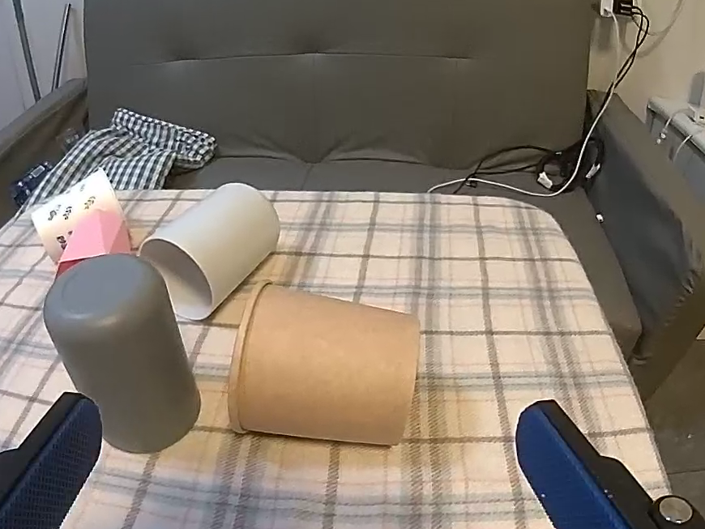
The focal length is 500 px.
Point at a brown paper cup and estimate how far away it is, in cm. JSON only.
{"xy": [318, 367], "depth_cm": 22.9}
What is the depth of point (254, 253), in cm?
37.3
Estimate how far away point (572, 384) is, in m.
0.288
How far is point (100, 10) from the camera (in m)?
1.005
